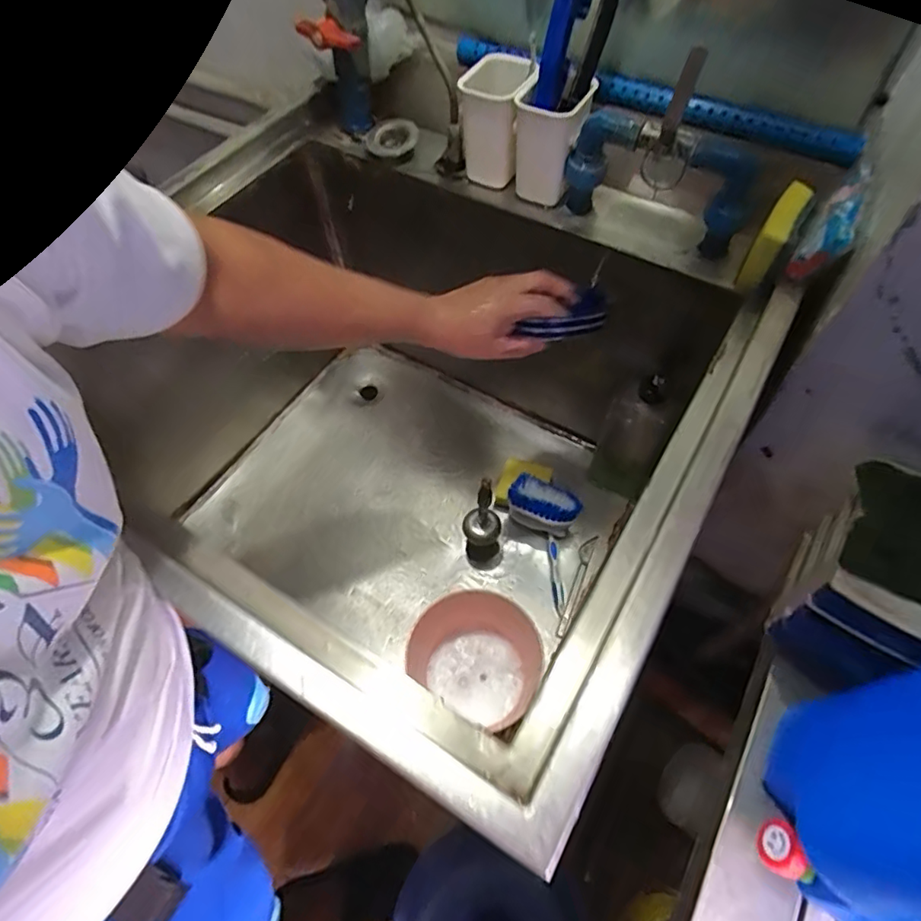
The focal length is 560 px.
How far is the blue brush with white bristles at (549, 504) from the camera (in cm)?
87.3
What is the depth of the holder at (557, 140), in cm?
65.9
